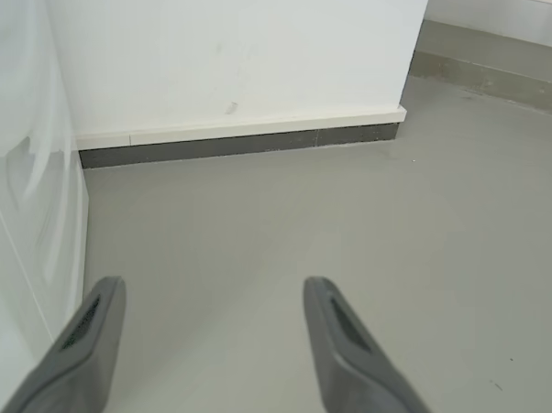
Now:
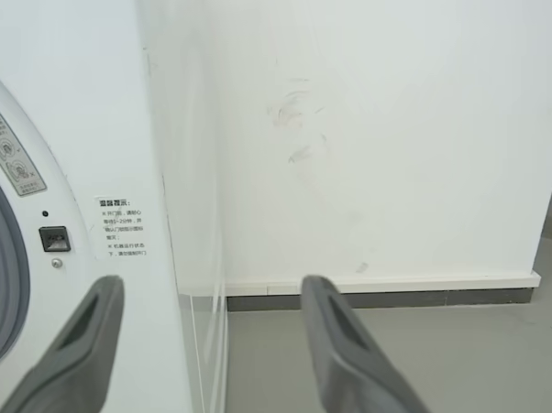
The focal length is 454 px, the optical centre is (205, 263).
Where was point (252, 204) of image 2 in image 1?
[96, 29]
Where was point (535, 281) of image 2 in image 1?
[401, 115]
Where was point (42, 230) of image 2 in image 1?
out of view
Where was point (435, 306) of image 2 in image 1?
[306, 148]
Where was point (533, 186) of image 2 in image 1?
[406, 5]
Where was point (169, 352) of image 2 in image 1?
out of view
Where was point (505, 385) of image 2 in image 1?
[369, 220]
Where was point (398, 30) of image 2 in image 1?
out of view
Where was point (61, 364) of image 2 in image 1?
on the gripper
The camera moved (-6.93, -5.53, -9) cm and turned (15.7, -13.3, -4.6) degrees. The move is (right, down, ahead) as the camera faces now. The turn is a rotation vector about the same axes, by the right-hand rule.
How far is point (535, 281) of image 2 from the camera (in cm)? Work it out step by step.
Match in image 1: (401, 115)
Lens distortion: too large to triangulate
Depth ≈ 96.6 cm
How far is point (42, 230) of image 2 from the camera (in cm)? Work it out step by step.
Match in image 1: out of view, so can't triangulate
Depth ≈ 36.7 cm
